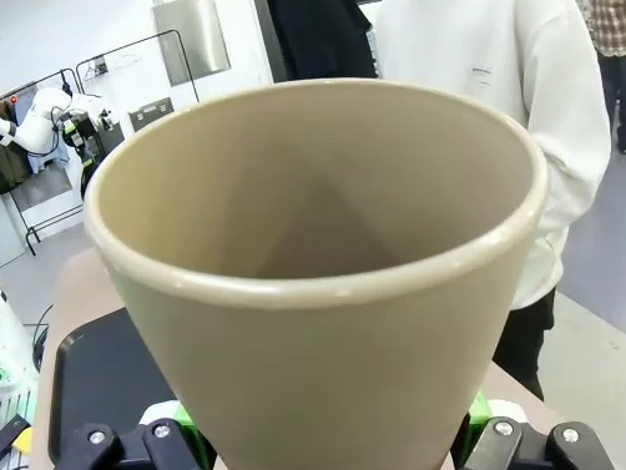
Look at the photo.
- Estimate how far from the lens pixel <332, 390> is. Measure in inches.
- 2.4 inches
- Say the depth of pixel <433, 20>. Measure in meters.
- 0.598 meters
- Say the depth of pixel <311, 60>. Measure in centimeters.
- 228.0 centimeters
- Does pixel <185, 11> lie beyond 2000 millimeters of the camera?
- yes
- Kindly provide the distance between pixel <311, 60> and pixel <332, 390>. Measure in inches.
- 95.0 inches
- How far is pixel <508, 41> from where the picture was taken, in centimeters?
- 51.8 centimeters
